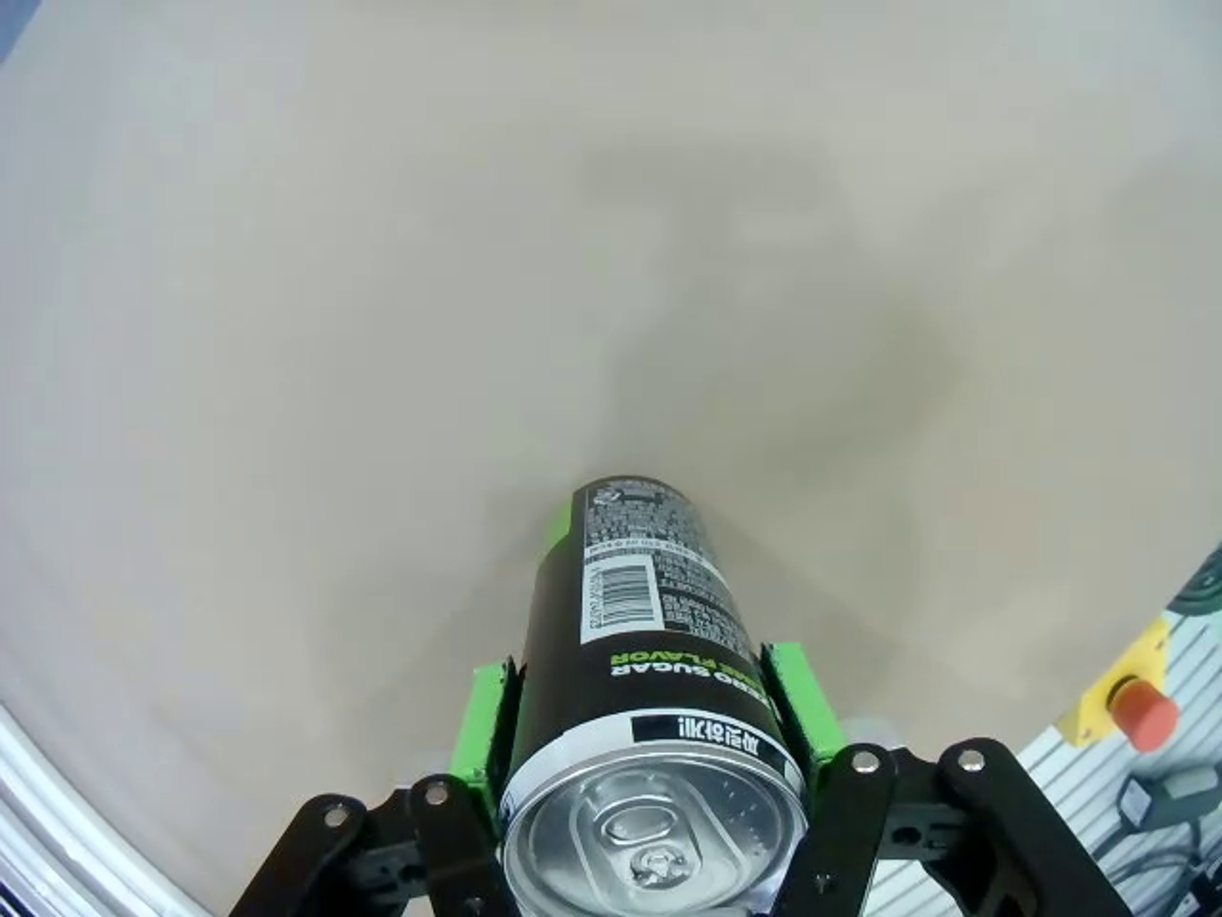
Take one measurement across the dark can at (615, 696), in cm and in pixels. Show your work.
Actual size ≈ 4.3 cm
Edge pixels: (522, 698), (766, 694)
Size in the image = √((766 - 522)² + (698 - 694)²) = 244 px
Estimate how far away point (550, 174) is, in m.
0.21
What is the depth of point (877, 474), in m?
0.24
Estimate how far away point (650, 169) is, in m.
0.21
